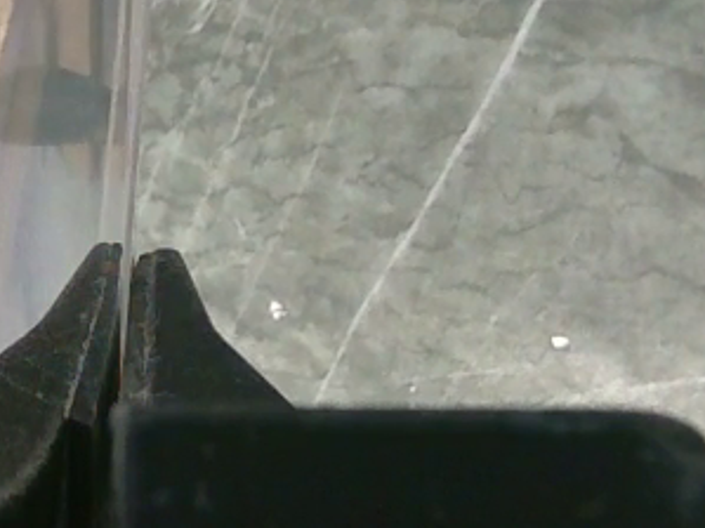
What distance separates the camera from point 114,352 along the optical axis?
10.2 centimetres

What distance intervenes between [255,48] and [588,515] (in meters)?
0.29

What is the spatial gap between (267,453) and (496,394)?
23.4cm

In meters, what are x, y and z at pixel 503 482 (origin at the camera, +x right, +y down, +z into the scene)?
(0.005, 0.007, 0.035)

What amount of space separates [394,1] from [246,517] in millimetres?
253

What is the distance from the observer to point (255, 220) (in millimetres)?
322

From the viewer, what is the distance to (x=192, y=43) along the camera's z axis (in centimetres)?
33.5

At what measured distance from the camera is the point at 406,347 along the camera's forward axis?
282 millimetres

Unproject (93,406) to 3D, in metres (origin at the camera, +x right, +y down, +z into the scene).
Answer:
(-0.022, 0.012, 0.087)

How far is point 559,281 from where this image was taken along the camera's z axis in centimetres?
24.7

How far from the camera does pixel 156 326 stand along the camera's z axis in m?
0.11

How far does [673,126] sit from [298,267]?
0.402ft

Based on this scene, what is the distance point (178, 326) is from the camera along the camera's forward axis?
10.7 cm

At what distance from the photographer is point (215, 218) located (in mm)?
334

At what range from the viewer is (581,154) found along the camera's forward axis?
9.45 inches

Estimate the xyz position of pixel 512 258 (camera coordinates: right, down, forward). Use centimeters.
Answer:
(3.7, -0.2, 25.5)

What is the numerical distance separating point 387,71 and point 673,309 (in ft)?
0.31
